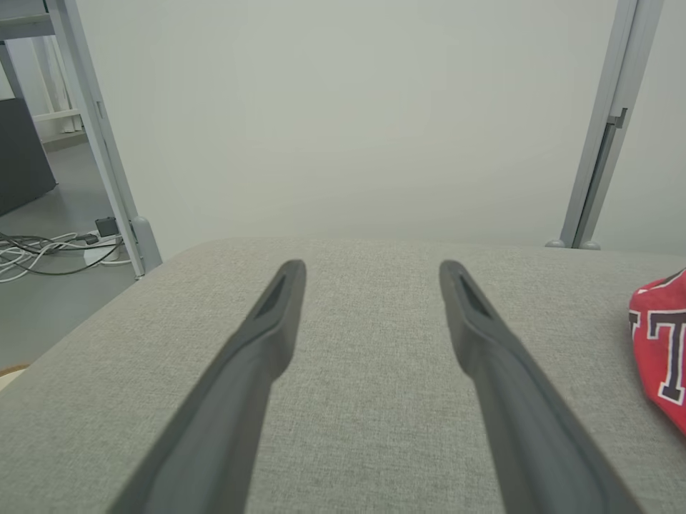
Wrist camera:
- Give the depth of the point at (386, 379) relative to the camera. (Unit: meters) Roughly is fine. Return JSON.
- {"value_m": 0.25}
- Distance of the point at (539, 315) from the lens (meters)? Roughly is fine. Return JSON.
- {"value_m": 0.28}
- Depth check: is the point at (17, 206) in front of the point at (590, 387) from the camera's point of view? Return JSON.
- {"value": false}
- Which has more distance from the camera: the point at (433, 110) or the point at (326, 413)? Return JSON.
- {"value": "point at (433, 110)"}
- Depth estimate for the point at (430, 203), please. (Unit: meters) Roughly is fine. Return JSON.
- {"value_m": 0.70}
